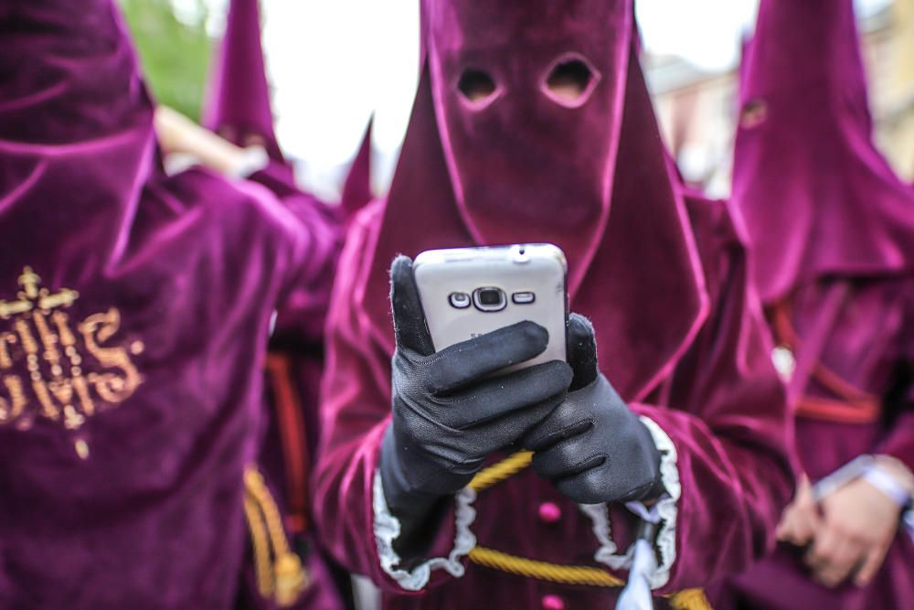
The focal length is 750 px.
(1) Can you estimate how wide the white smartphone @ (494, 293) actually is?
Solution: ~7.3 cm.
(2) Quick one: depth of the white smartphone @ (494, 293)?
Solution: ~36.9 cm.
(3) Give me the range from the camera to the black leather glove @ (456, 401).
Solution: ~39.3 cm.
